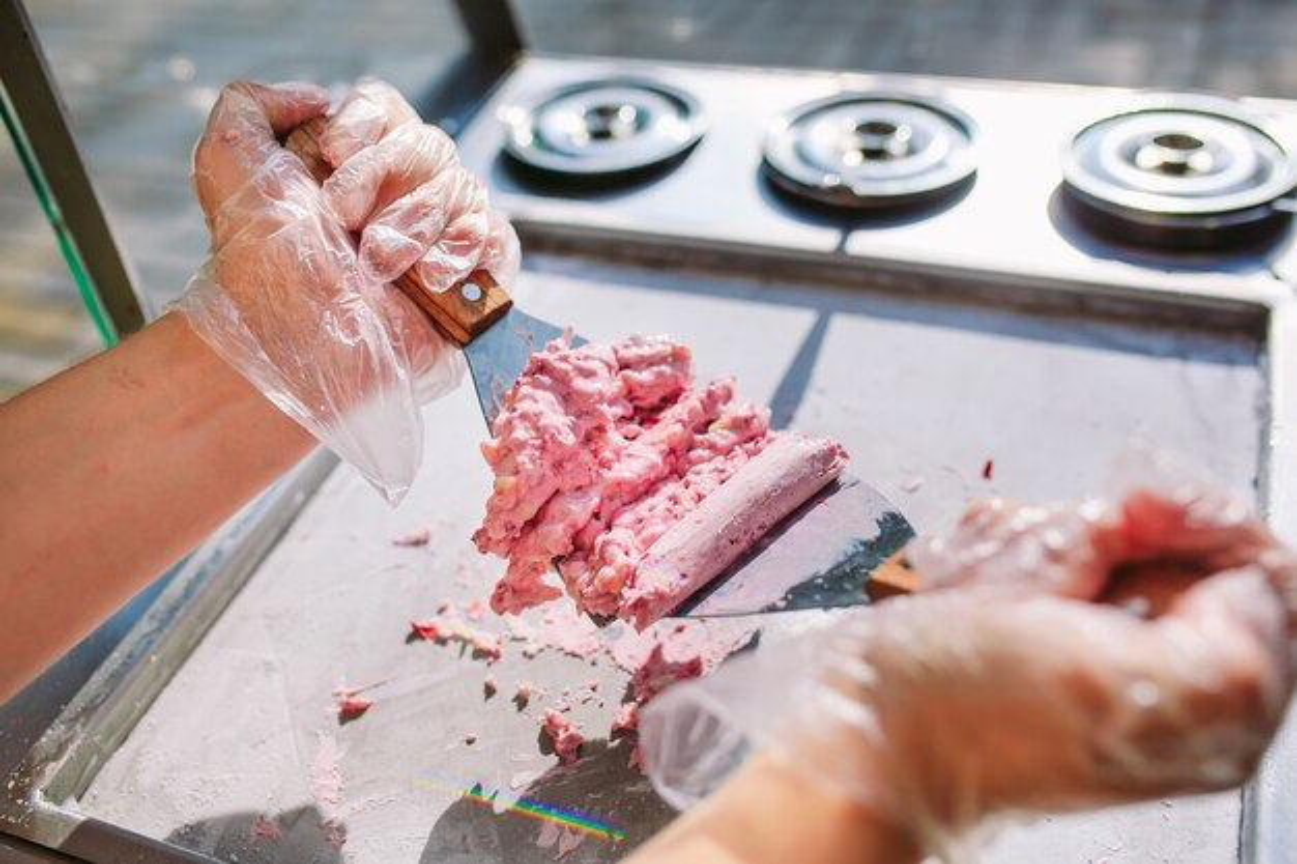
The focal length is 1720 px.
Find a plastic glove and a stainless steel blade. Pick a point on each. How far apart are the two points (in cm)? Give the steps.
Plastic glove: pixel (322, 276), depth ≈ 75.7 cm
Stainless steel blade: pixel (811, 556), depth ≈ 68.9 cm
Difference in the image plane ≈ 24.0 cm
Depth difference = 75.7 - 68.9 = 6.8 cm
Straight-line distance = √(difference in the image plane² + depth difference²) = √(24.0² + 6.8²) = 24.9 cm
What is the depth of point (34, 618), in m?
0.736
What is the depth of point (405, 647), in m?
0.810
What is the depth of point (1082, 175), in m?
0.939
